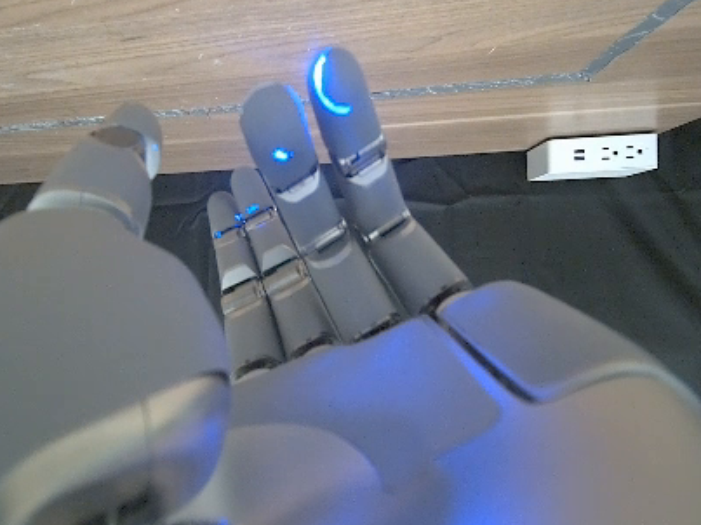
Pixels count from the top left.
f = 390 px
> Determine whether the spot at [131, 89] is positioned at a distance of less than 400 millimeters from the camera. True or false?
true
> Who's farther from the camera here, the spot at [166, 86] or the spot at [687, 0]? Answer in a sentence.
Between the spot at [166, 86] and the spot at [687, 0], the one lying at greater depth is the spot at [166, 86].
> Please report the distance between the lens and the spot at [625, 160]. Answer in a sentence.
Looking through the camera, the spot at [625, 160] is about 572 millimeters away.
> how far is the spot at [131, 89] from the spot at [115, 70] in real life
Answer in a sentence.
The Euclidean distance from the spot at [115, 70] to the spot at [131, 89] measures 36 millimeters.
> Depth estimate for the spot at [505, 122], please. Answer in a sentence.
The spot at [505, 122] sits 478 millimeters from the camera.
